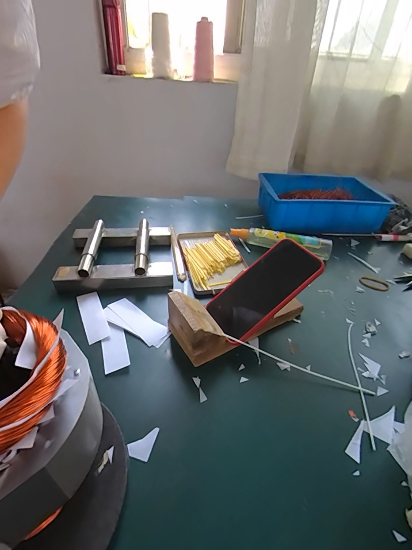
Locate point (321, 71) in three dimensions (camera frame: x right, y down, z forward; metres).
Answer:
(0.345, -0.611, 0.845)

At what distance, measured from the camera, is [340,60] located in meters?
0.81

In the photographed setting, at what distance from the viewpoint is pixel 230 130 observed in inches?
36.83

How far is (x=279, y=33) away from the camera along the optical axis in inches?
31.76

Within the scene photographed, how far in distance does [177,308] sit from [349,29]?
3.141ft

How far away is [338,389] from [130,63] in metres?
1.14

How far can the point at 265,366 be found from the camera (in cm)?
37.9

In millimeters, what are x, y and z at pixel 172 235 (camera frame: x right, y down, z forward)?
(-72, -84, 607)

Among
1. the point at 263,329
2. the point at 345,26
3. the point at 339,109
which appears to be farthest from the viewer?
the point at 339,109

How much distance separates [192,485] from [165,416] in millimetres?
71

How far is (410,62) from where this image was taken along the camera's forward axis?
80.7 cm

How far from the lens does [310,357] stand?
0.39 m

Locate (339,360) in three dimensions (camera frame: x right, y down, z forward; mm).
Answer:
(186, 119, 392)

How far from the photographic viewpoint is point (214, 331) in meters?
0.37

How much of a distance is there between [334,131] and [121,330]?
3.239 feet

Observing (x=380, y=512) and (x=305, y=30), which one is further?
(x=305, y=30)

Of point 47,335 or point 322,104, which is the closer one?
point 47,335

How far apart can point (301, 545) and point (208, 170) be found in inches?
39.61

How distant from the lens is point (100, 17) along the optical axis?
89.6 cm

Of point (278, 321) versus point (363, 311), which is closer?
point (278, 321)

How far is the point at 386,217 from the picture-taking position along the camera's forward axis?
0.69 meters

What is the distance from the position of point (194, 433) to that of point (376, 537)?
18.0 centimetres

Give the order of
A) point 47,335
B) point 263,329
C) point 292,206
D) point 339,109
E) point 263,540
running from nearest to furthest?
1. point 47,335
2. point 263,540
3. point 263,329
4. point 292,206
5. point 339,109
